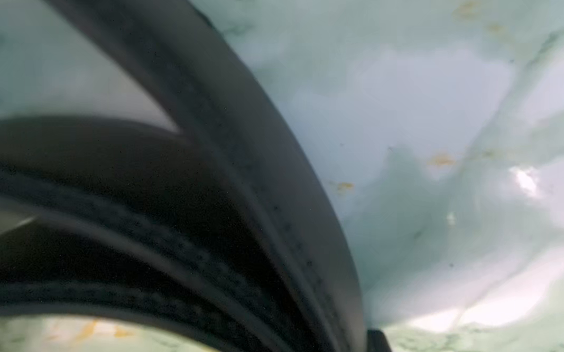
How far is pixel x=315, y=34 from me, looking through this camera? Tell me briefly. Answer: I'd say 0.076m.
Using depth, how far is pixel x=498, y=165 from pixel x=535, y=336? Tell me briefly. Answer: It comes to 0.053m.
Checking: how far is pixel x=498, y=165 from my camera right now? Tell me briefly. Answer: Looks like 0.079m.
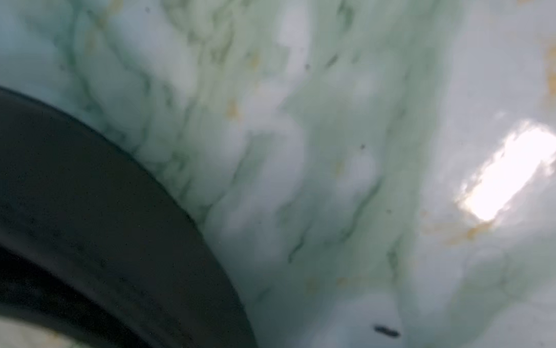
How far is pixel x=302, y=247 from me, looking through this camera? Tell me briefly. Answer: I'd say 0.080m.
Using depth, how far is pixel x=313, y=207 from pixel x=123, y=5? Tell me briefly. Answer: It comes to 0.054m.
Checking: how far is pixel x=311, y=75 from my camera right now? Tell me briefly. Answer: Looks like 0.066m.
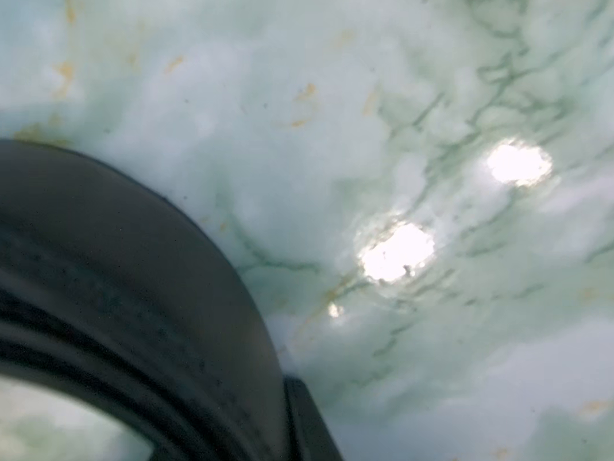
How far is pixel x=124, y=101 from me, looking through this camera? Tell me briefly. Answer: I'd say 0.067m.
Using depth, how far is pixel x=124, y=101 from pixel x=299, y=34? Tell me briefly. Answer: It comes to 0.035m.
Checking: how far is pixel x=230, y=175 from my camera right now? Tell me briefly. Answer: Looks like 0.076m.
